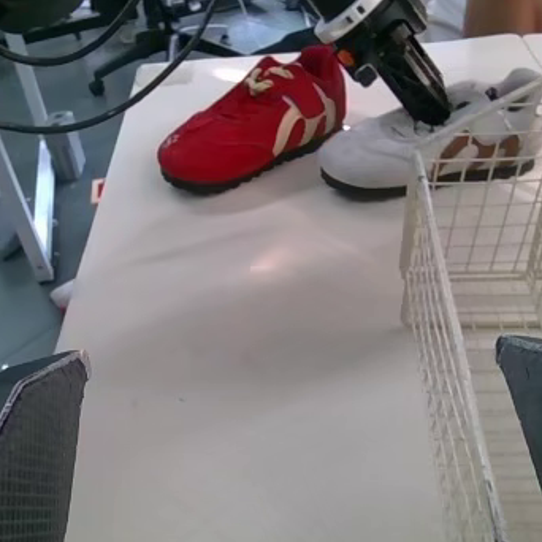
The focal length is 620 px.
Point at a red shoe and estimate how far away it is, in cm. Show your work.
Position in the image: (279, 113)
Opposite edges: (236, 86), (272, 167)
Size in pixels = √((272 - 236)² + (167 - 86)²) = 89 px
Real size ≈ 6.9 cm
Depth = focal length × real size / size in pixels = 620 × 6.9 / 89 = 48.1 cm
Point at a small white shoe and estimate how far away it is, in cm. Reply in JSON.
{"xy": [368, 159], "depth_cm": 41.8}
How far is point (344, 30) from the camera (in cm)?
39.1
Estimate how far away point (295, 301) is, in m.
0.375
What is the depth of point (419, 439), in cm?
29.8
